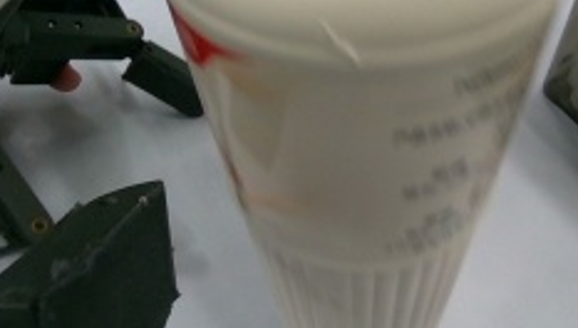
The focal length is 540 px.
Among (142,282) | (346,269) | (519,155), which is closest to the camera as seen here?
(142,282)

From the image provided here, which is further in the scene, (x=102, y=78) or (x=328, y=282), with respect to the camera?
(x=102, y=78)

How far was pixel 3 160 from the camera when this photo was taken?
0.195 meters

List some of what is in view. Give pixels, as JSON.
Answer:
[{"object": "bottle", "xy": [368, 162]}]

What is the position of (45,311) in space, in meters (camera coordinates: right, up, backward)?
(-0.027, -0.017, -0.064)

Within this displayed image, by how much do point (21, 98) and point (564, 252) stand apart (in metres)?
0.273

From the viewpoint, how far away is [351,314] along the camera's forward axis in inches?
5.34

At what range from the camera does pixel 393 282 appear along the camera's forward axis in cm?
12.4

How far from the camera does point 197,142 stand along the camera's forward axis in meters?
0.266

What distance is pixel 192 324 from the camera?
0.213 metres

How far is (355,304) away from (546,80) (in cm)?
18.0

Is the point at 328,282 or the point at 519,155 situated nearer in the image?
the point at 328,282

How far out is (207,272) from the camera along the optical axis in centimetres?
22.6

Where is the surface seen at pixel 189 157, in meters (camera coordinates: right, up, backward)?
(-0.045, 0.003, -0.262)

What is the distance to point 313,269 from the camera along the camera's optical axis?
0.122m

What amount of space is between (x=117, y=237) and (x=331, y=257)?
0.167 ft

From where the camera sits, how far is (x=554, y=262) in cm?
20.8

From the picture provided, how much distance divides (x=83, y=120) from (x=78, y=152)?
0.020 meters
